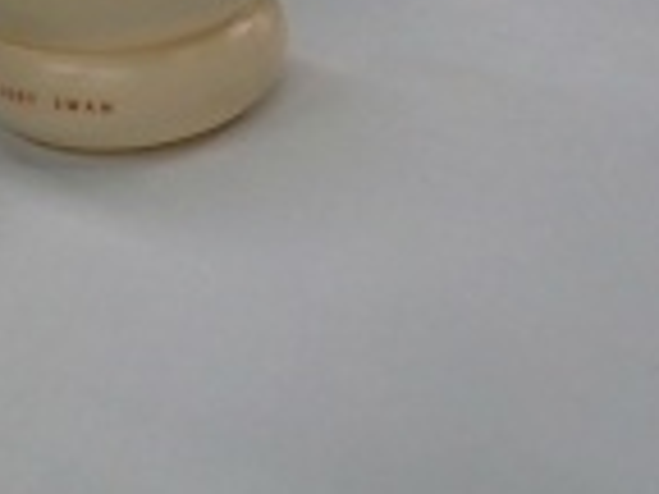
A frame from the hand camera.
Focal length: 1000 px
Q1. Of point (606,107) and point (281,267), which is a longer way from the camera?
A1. Seen from the camera, of point (606,107) and point (281,267) the further one is point (606,107).

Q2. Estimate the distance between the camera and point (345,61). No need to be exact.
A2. Point (345,61) has a depth from the camera of 0.35 metres.

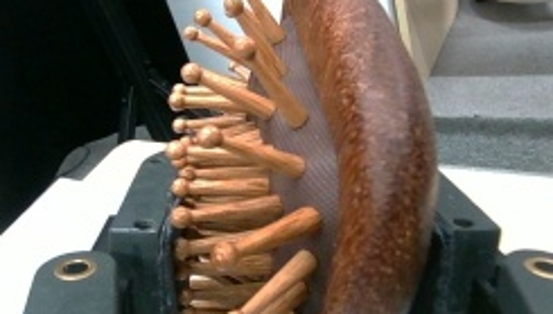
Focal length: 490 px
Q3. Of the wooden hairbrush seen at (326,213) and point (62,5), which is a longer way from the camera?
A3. Seen from the camera, of the wooden hairbrush seen at (326,213) and point (62,5) the further one is point (62,5).

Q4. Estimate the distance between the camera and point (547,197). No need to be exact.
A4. Point (547,197) has a depth from the camera of 0.36 metres.

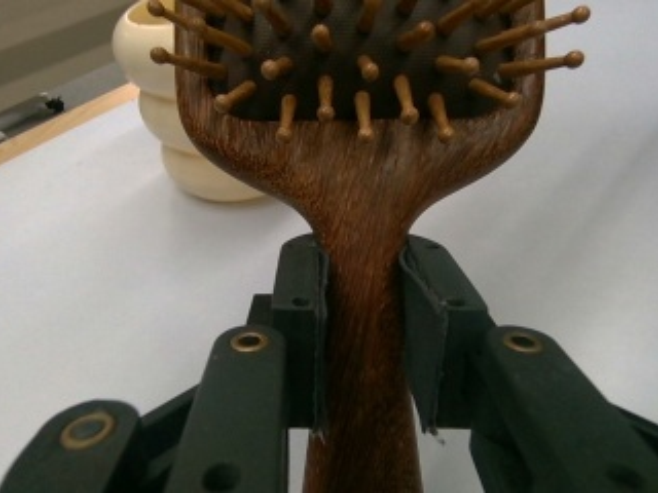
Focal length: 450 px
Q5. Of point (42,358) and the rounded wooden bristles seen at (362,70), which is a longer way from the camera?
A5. Seen from the camera, of point (42,358) and the rounded wooden bristles seen at (362,70) the further one is point (42,358).

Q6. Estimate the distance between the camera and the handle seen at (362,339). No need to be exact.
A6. The handle seen at (362,339) has a depth from the camera of 0.09 metres.

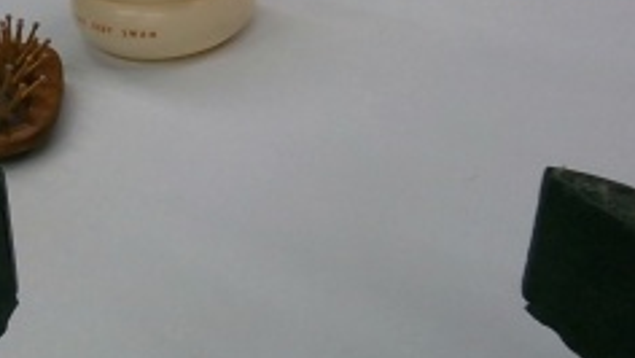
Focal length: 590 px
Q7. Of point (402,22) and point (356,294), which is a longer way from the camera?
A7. Seen from the camera, of point (402,22) and point (356,294) the further one is point (402,22).

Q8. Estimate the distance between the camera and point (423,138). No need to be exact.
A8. Point (423,138) has a depth from the camera of 0.25 metres.

